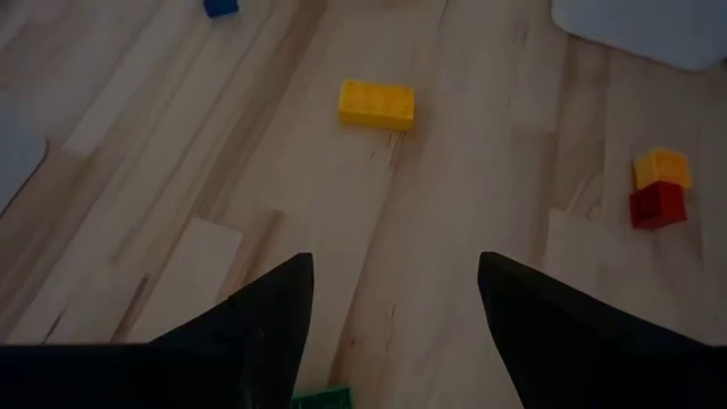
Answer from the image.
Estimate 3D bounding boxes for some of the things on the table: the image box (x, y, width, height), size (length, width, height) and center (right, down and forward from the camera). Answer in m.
1. red toy brick: [629, 181, 58, 48], [0.032, 0.021, 0.032], [0.246, 0.003, 0.306] m

